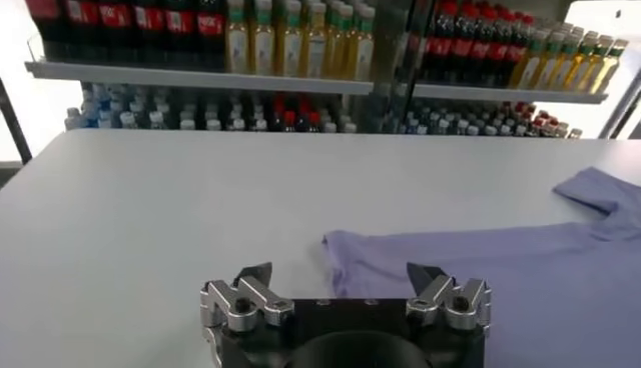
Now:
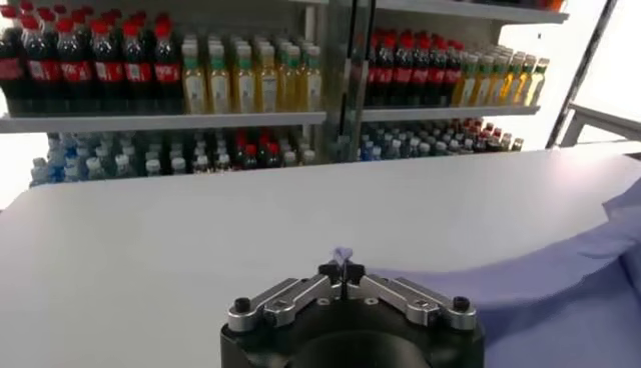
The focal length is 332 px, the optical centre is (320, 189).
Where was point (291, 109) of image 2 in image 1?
[337, 76]
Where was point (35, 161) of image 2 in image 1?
[69, 111]
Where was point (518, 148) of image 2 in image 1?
[575, 138]
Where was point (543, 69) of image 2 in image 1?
[619, 52]
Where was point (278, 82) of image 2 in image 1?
[327, 45]
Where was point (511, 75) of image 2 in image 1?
[580, 57]
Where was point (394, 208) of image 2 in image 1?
[476, 190]
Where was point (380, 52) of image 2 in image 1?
[438, 20]
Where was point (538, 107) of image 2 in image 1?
[605, 96]
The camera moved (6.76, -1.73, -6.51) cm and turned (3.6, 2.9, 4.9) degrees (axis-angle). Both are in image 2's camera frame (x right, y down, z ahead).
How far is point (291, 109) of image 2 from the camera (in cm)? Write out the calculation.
Match in image 1: (337, 76)
Lens distortion: small
Corrected for the turn = (337, 76) rotated by (-3.6, -2.9, -4.9) degrees = (311, 99)
Shift in x = 311 − 291 = 20 px
Pixels from centre = 311 − 320 = -9 px
Depth = (focal length × move right − pixels from centre × move ahead) / shift = (332 × 6.76 − (-9) × (-6.51)) / 20 = (2244.32 − 58.59) / 20 = 2185.73 / 20 = 109.3 cm
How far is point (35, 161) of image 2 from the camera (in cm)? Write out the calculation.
Match in image 1: (69, 111)
Lens distortion: small
Corrected for the turn = (69, 111) rotated by (-3.6, -2.9, -4.9) degrees = (39, 153)
Shift in y = 153 − 161 = -8 px, too small to triangulate
Depth by eye ≈ 96.5 cm
